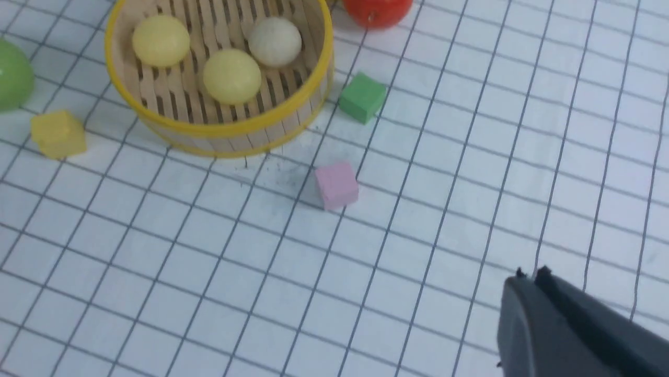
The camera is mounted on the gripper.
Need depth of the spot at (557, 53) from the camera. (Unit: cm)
53.5 cm

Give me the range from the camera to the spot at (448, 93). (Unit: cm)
51.7 cm

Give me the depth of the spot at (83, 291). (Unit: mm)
447 mm

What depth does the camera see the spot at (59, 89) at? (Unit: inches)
20.4 in

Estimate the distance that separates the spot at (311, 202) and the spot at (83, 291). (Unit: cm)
22.8 cm

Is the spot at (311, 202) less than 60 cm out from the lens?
yes

